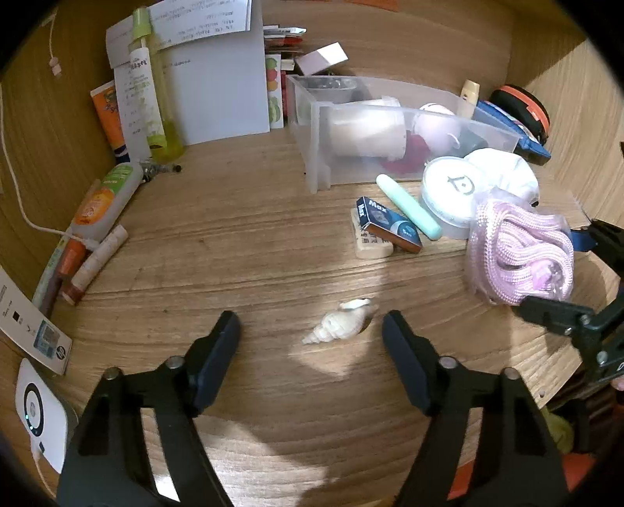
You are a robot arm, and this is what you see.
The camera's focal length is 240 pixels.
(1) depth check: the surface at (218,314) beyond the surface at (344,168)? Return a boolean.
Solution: false
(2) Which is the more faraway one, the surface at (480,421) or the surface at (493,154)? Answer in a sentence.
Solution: Between the surface at (493,154) and the surface at (480,421), the one that lies farther from the camera is the surface at (493,154).
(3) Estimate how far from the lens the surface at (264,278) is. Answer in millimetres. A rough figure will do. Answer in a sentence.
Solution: The estimated depth of the surface at (264,278) from the camera is 144 mm.
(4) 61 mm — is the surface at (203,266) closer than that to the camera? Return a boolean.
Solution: false
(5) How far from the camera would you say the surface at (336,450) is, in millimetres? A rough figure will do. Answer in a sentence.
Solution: The surface at (336,450) appears at a camera distance of 81 mm.
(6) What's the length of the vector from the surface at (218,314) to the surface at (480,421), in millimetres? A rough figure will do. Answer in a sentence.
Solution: The 3D distance between the surface at (218,314) and the surface at (480,421) comes to 161 mm.
